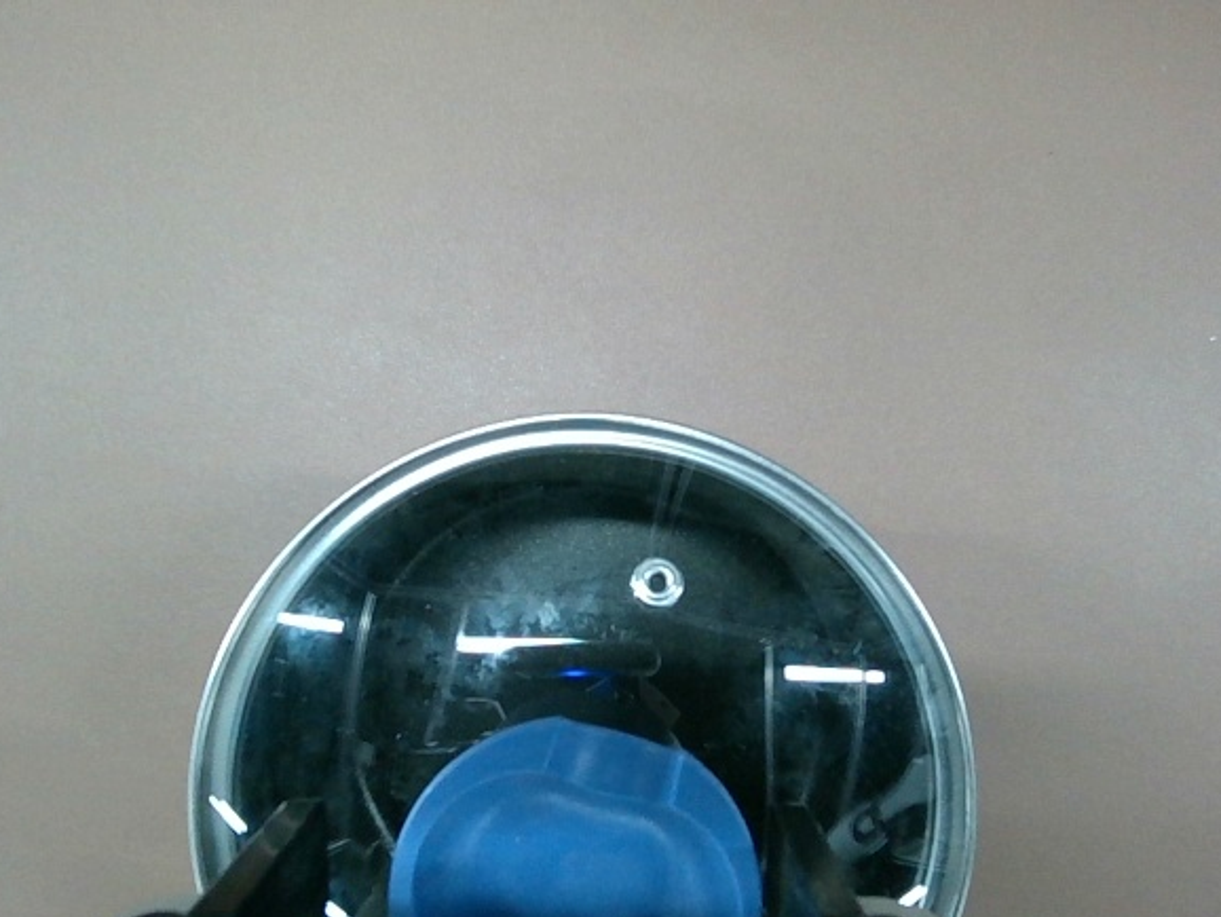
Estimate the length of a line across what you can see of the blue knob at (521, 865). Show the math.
Real size ≈ 6.0 cm
Edges: (391, 865), (757, 865)
Apparent size = 757 − 391 = 366 px
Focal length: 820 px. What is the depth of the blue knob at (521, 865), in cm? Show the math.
Distance = focal length × real size ÷ apparent size = 820 × 6.0 ÷ 366 = 13.4 cm
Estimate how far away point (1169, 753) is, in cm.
26.7
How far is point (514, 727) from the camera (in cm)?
13.3
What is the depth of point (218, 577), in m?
0.26
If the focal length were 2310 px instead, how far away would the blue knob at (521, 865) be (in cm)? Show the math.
Distance = focal length × real size ÷ apparent size = 2310 × 6.0 ÷ 366 = 37.9 cm
